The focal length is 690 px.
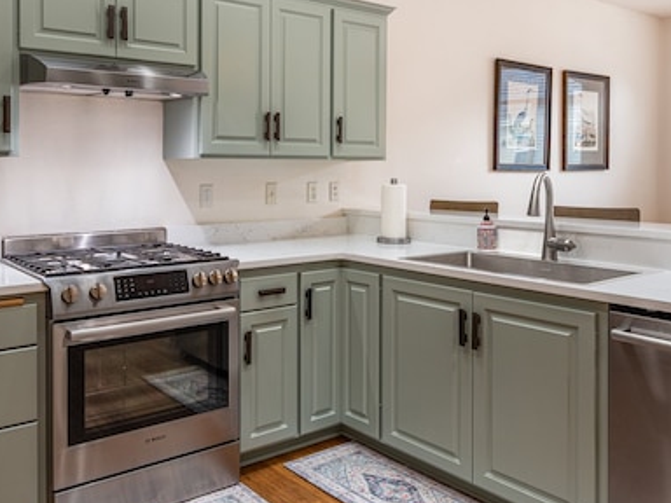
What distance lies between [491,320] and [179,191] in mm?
1617

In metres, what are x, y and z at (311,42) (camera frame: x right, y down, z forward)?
(-0.12, -1.03, 3.36)

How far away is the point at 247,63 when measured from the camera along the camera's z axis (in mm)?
3101

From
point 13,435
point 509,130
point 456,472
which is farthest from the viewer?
point 509,130

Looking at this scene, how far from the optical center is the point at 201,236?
3.39m

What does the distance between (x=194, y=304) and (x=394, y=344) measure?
2.88ft

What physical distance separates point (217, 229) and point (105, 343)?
118cm

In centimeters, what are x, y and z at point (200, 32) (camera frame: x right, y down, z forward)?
(-59, -95, 292)

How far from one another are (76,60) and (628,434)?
2.32 m

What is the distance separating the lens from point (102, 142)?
3012 mm

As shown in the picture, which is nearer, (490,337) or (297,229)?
(490,337)

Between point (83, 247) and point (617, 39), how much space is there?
16.4 ft

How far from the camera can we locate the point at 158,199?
10.6 ft

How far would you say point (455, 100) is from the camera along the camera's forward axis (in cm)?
463

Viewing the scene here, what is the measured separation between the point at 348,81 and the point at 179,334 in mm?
1667

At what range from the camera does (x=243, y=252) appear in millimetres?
3137

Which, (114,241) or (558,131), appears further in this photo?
(558,131)

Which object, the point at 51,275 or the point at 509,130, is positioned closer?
the point at 51,275

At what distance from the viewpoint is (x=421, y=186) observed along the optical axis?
14.7 ft

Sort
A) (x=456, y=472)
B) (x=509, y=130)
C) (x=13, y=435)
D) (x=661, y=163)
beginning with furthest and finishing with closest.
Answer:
(x=661, y=163) → (x=509, y=130) → (x=456, y=472) → (x=13, y=435)

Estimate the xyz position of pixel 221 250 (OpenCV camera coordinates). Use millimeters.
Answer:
(-545, -4, 3225)

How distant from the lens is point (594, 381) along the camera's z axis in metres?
2.30

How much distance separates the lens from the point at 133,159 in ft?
10.3
